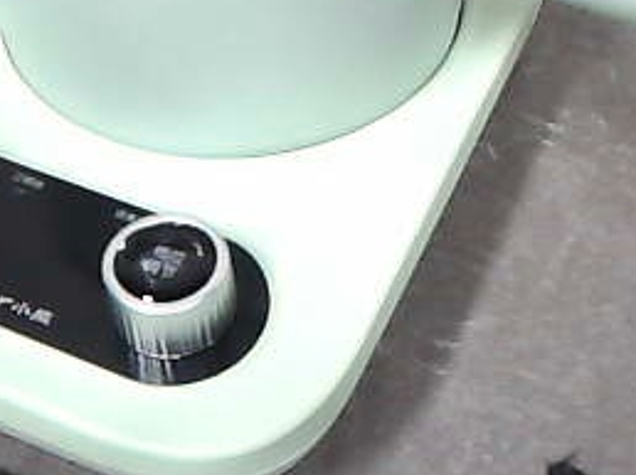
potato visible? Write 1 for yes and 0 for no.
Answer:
0
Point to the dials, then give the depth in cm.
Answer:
(171, 271), 28.1 cm
